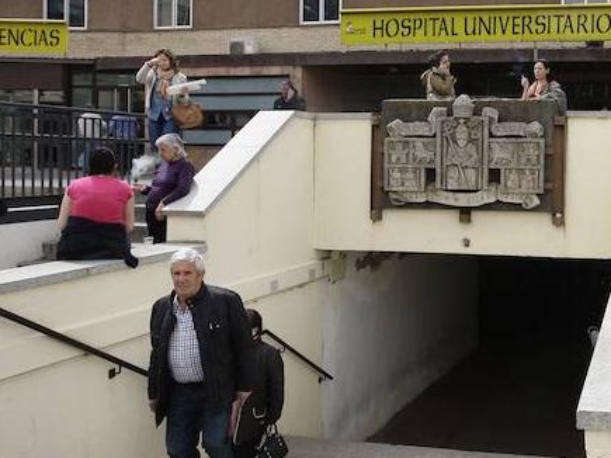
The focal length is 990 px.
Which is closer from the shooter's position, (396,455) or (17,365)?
(17,365)

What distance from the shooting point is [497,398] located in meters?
16.6

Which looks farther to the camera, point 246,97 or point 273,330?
point 246,97

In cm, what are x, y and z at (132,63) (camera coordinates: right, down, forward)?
(-386, -369, 2225)

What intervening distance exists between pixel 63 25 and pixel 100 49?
2.87 metres

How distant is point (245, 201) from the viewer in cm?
965

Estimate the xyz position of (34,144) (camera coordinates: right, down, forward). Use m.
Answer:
(-2.73, -0.86, 10.07)

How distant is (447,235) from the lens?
36.5 ft

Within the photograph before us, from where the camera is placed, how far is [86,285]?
7002 mm

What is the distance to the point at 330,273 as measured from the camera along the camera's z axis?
12067 millimetres

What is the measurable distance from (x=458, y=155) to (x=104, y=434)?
5.27 meters

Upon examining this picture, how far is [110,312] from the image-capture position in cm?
731

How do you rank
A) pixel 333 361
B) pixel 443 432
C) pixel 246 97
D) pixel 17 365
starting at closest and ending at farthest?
1. pixel 17 365
2. pixel 333 361
3. pixel 443 432
4. pixel 246 97

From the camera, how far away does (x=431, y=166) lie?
10940 mm

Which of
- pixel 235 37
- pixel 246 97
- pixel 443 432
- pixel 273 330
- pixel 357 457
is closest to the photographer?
pixel 357 457

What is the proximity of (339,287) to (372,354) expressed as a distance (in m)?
1.93

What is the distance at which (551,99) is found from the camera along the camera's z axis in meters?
10.7

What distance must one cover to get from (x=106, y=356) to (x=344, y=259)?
18.7ft

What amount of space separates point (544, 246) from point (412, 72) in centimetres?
1156

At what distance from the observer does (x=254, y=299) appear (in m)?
9.91

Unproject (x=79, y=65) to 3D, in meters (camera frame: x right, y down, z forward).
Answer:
(-5.84, -4.23, 25.80)

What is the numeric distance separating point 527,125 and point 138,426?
536cm

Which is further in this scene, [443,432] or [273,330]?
[443,432]
